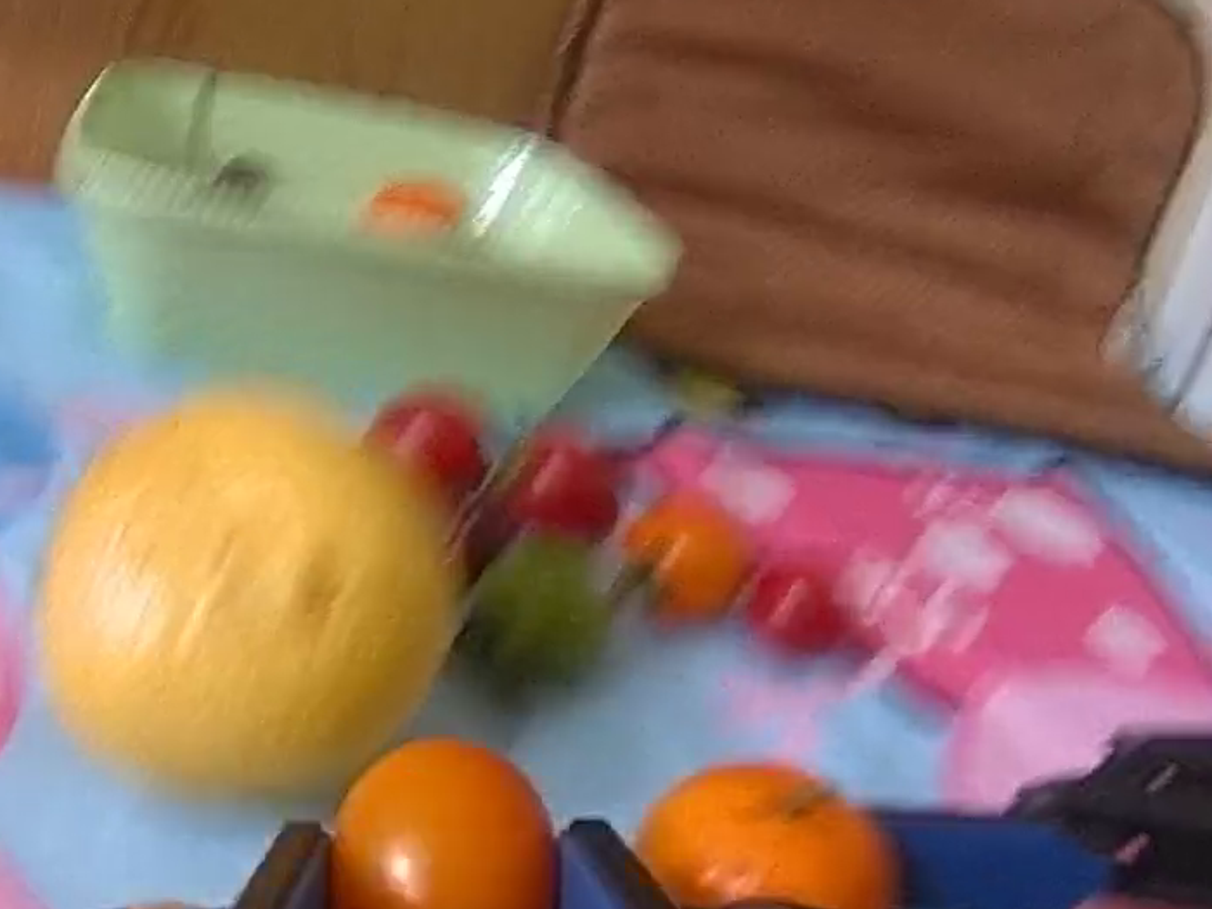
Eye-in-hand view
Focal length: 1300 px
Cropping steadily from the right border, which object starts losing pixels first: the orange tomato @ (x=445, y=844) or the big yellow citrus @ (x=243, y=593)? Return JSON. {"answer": "the orange tomato"}
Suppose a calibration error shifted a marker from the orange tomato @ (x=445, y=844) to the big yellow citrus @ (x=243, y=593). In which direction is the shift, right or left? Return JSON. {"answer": "left"}
